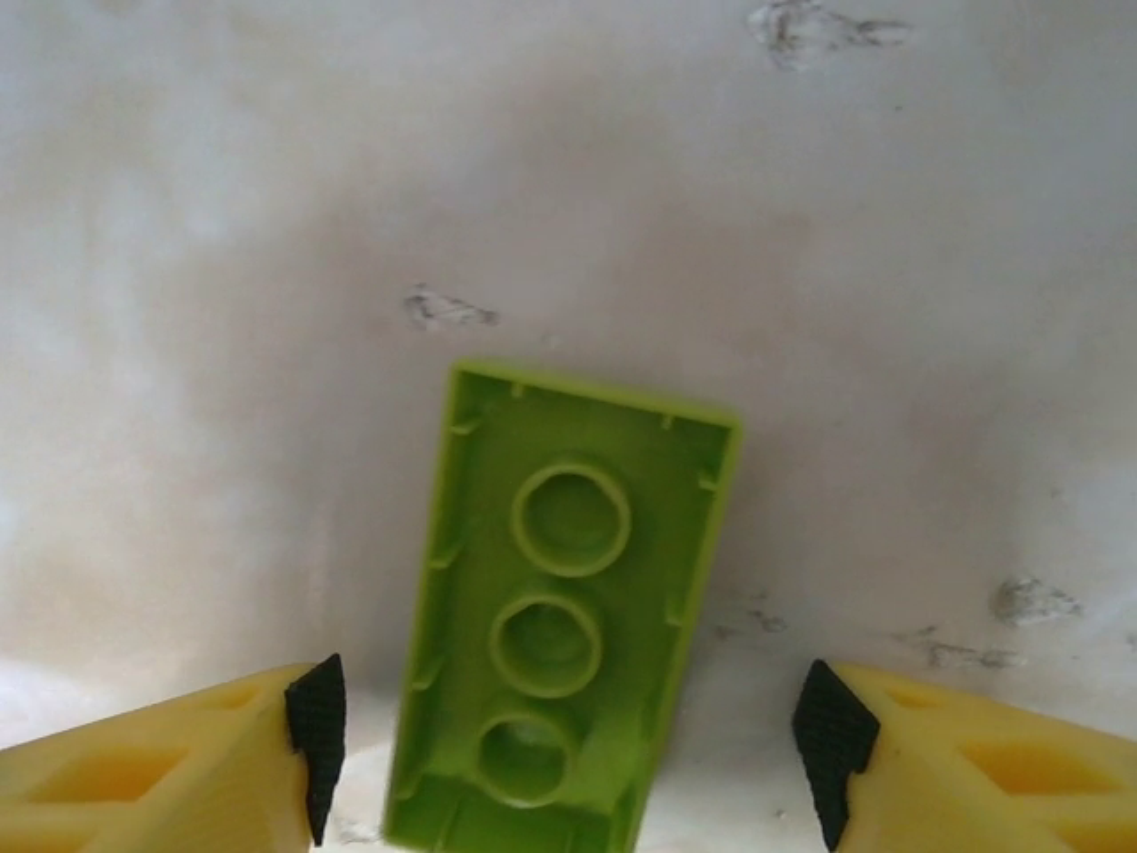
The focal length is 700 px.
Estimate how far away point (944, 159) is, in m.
0.077
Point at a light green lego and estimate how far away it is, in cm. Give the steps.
Pixel: (581, 489)
Edge pixels: (420, 600), (688, 645)
Apparent size = sqrt((688 - 420)^2 + (645 - 600)^2) = 272 px
True size: about 3.3 cm
Distance from the camera = focal length * true size / apparent size = 700 * 3.3 / 272 = 8.5 cm
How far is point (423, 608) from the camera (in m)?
0.085
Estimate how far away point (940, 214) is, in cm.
7.8
